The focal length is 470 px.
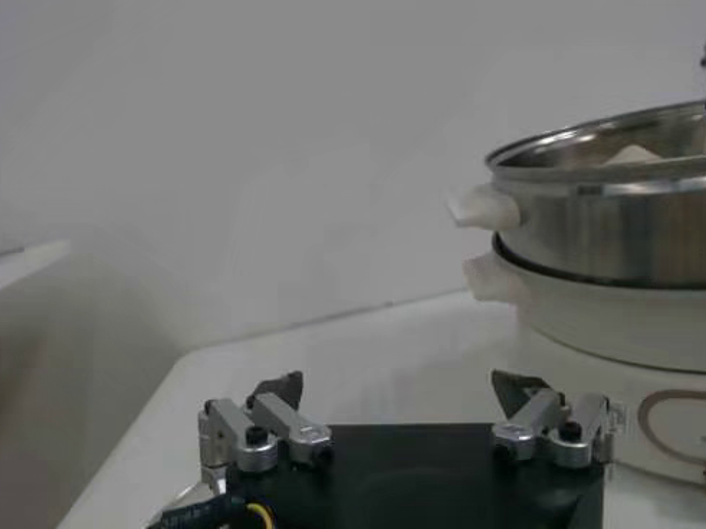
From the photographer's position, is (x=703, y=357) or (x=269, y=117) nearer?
(x=703, y=357)

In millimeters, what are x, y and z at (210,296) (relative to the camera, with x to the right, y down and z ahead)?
(-207, 47, 699)

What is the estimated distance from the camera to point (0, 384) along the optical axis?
0.727 meters

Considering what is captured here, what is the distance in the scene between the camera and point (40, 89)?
610 millimetres

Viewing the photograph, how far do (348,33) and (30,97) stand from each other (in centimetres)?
41.0

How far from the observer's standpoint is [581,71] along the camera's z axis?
24.31 inches

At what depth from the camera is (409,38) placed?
0.603 metres

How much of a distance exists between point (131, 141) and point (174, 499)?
0.446m

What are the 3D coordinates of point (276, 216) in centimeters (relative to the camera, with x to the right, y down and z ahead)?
(-10.5, -6.7, 66.7)

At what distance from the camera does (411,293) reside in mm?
707

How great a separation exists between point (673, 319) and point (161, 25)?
2.057 ft

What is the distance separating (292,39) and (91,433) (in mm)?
665

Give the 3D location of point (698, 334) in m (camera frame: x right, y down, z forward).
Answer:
(0.191, 0.039, 0.250)

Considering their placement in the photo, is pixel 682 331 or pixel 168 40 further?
pixel 168 40

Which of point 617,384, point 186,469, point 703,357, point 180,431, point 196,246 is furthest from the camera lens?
point 196,246

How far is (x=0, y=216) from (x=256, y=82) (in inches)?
15.44

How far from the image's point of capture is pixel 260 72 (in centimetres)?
61.2

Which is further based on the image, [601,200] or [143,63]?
[143,63]

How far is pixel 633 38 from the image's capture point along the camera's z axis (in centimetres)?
60.5

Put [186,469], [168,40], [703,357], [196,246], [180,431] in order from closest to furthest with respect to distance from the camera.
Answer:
[703,357] < [186,469] < [180,431] < [168,40] < [196,246]

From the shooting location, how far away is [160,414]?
0.559 metres

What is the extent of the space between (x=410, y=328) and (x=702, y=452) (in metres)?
0.378

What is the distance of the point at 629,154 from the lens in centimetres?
39.3
